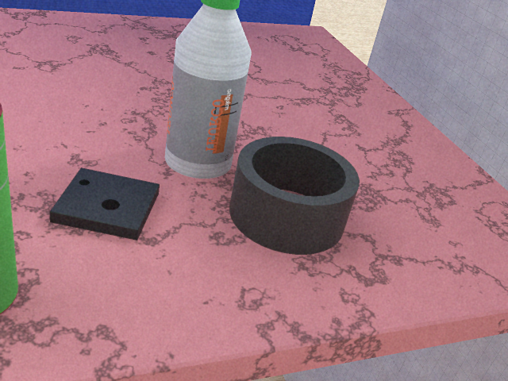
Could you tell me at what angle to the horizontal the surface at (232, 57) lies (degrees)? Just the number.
61
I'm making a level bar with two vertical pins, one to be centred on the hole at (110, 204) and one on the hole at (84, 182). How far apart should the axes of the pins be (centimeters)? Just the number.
3.5
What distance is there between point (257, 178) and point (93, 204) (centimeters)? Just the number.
12.6
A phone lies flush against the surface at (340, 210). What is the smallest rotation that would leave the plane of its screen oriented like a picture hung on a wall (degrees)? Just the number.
0
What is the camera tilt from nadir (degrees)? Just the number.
56
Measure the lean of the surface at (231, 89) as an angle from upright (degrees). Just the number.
0
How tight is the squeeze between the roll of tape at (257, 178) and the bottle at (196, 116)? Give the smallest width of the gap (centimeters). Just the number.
2.5
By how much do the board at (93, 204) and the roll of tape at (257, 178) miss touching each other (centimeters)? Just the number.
6.0
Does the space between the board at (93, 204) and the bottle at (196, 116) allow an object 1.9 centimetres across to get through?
yes
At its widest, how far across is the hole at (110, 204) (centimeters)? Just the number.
1.4
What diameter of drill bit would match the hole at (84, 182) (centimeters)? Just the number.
0.8
